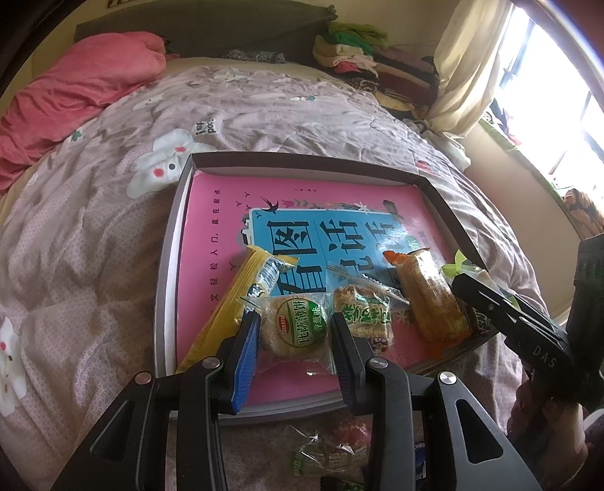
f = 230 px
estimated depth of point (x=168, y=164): 219 mm.
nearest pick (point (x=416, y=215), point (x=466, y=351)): Point (x=466, y=351).
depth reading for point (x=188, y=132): 270 mm.
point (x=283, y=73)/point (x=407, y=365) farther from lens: Point (x=283, y=73).
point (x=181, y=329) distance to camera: 134 mm.
